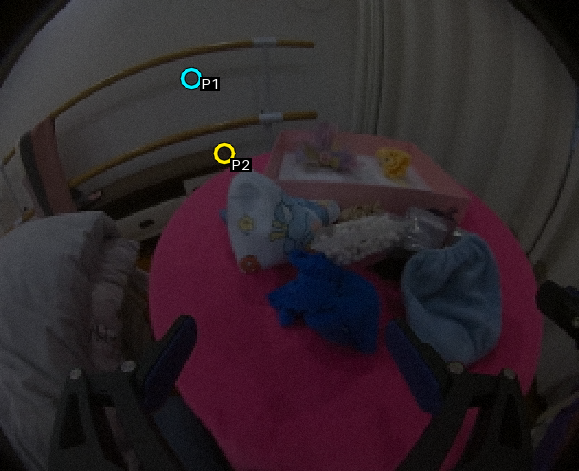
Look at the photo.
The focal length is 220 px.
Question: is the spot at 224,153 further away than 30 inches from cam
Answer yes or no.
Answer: Yes.

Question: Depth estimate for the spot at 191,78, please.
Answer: Maybe 39.5 inches.

